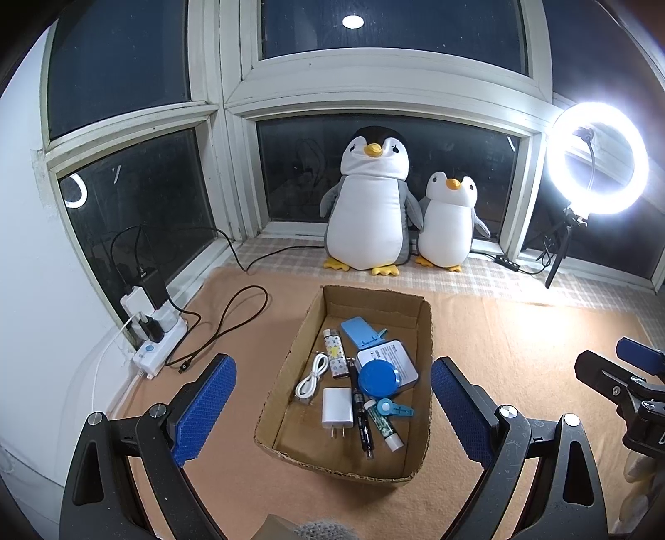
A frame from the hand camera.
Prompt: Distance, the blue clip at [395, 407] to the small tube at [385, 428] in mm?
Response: 29

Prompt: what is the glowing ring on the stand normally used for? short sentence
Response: It gives even lighting for photos or video.

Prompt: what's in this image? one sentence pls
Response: A wrist or gripper camera view of a brown-covered surface by a window at night, with a cardboard box of small items between the gripper jaws, two penguin plushies behind it and a lit ring light on the right.

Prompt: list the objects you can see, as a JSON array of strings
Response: ["cardboard box", "white charger plug", "coiled white cable", "black pen", "glue stick-like tube", "round blue object", "blue clips", "large penguin plush", "small penguin plush", "ring light", "power strip", "black cables", "windows", "gripper jaws with blue pads"]

